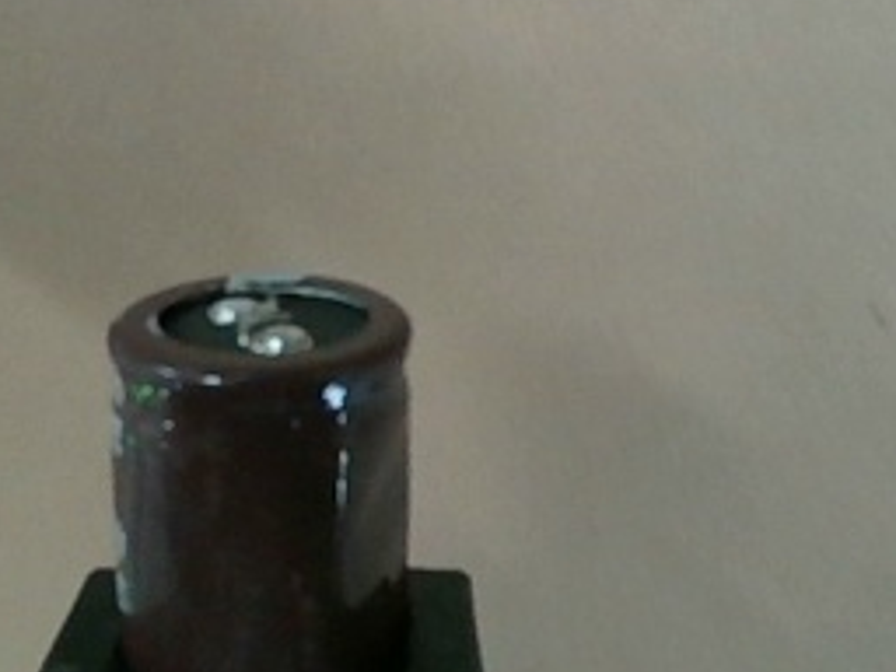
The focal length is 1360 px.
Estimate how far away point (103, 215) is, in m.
0.24
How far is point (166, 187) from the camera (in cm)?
23.3
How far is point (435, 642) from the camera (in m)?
0.14
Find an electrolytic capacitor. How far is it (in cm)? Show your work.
Position in the image: (257, 638)
Endpoints: (116, 608), (407, 605)
Size in the image = √((407 − 116)² + (608 − 605)²) = 291 px
Real size ≈ 2.9 cm
Distance from the camera = focal length × real size / size in the image = 1360 × 2.9 / 291 = 13.6 cm
